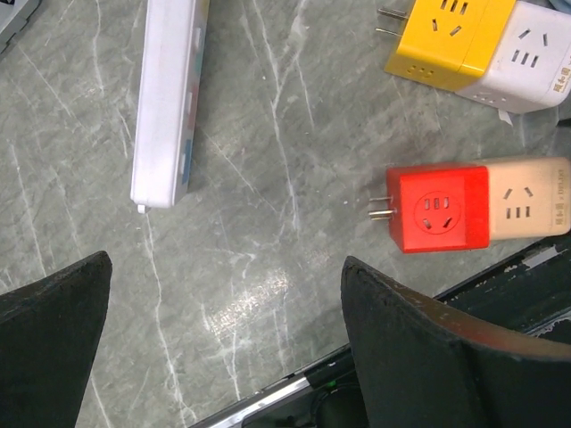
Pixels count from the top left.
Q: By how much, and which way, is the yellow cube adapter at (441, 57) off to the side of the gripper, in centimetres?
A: Right: 13.6 cm.
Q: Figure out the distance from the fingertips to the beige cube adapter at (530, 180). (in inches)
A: About 9.6 in.
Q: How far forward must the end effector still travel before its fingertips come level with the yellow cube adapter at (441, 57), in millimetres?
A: About 162 mm.
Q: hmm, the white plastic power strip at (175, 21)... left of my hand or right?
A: Left.
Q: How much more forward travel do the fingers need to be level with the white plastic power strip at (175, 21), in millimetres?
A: About 163 mm.
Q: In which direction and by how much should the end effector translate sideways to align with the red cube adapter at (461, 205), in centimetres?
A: Right: 16.0 cm.
